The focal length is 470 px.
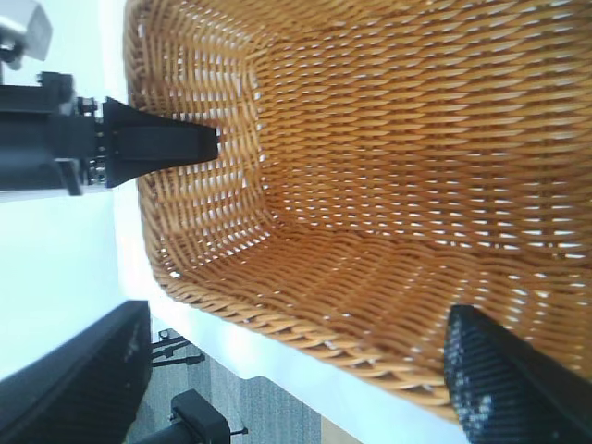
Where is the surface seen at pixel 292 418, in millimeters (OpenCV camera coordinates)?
(-21, 707, 1628)

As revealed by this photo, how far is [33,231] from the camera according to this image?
72.1 centimetres

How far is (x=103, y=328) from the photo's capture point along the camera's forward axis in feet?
0.328

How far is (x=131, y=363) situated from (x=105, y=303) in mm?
767

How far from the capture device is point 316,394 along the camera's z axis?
423 millimetres

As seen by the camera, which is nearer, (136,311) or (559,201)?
(136,311)

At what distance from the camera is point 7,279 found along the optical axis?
0.701 m

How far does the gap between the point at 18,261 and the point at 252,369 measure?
430 mm

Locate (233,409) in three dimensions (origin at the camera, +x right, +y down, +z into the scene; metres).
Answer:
(-0.263, 0.796, 1.919)

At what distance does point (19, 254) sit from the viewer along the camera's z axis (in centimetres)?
71.0

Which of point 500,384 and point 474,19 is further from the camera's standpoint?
point 474,19

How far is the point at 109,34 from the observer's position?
2.211 feet

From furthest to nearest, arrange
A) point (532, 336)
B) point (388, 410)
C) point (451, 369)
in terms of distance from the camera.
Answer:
point (388, 410), point (532, 336), point (451, 369)

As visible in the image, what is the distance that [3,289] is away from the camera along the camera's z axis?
698 millimetres

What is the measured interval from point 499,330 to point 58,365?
0.088 meters

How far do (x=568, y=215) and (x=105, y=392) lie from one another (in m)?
0.231

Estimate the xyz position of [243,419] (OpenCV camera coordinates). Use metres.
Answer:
(-0.216, 0.813, 1.866)

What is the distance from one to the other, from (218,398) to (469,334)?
6.793 feet

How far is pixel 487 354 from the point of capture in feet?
0.325

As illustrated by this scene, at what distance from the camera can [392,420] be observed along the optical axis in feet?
1.173

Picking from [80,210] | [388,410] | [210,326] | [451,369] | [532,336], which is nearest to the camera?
[451,369]

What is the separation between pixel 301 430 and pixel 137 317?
5.436 ft

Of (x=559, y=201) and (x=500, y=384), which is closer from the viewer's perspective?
(x=500, y=384)
